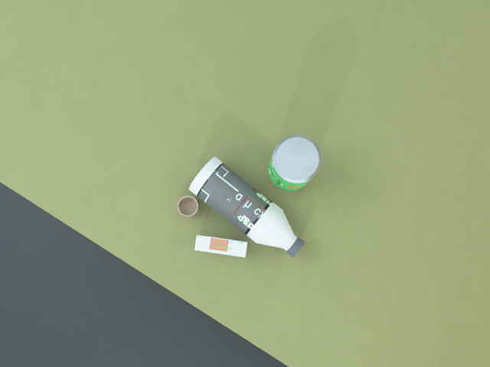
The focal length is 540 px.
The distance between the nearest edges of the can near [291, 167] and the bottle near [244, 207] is 25 mm.
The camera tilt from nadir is 6 degrees.
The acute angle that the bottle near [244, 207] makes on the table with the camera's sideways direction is 38 degrees.
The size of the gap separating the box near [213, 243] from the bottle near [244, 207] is 7 mm.
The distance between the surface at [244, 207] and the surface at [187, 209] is 105 mm.
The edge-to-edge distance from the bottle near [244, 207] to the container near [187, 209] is 6 mm.
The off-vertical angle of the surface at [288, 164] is 90 degrees.
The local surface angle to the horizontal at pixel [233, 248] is 0 degrees.
